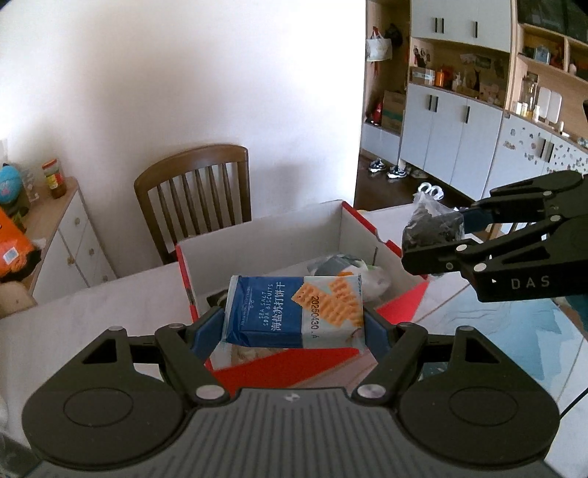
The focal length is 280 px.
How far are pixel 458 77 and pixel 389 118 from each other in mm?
864

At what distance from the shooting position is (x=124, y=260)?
3.538 ft

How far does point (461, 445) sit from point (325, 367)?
304mm

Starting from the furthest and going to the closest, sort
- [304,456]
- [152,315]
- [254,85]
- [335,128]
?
[335,128] > [254,85] > [152,315] > [304,456]

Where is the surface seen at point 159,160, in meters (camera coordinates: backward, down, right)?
(-0.928, -0.322, -0.499)

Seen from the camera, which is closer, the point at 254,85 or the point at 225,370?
the point at 225,370

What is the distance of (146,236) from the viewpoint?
107.3 centimetres

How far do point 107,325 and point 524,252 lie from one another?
51.2cm

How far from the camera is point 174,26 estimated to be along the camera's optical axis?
0.656 meters

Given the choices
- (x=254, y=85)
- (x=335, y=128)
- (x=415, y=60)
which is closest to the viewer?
(x=254, y=85)

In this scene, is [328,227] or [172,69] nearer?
[328,227]

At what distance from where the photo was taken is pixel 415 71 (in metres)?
1.908

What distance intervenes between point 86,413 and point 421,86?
265.6 cm

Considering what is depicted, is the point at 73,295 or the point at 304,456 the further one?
the point at 73,295

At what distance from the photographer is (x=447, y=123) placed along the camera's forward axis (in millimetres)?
1853

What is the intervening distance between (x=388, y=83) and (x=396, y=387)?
3122 mm

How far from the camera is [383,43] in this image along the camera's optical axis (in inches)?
85.67

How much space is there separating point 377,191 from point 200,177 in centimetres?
179.8

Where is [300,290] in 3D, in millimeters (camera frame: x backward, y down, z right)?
(-148, 24, 5)

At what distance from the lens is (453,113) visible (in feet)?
5.758

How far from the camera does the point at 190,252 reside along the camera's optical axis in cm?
37.6

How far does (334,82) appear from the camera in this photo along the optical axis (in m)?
1.040

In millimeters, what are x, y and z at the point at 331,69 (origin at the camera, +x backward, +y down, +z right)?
(-995, -752, 173)
